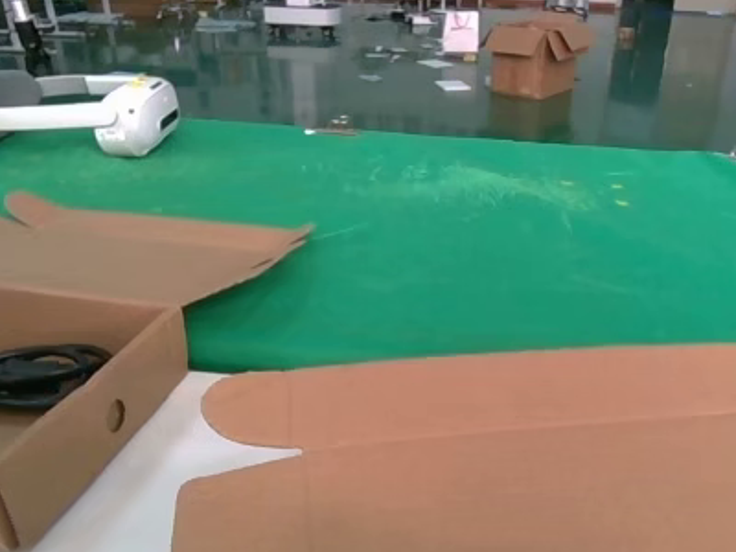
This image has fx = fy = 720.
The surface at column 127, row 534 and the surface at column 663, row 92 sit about 166 inches from each other.
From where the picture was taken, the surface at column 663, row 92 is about 158 inches away.
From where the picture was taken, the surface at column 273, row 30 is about 219 inches away.
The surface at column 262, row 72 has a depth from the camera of 177 inches.
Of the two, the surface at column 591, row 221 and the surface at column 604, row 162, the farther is the surface at column 604, row 162.
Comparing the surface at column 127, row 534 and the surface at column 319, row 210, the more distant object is the surface at column 319, row 210.
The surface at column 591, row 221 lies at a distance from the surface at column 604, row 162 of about 8 inches.
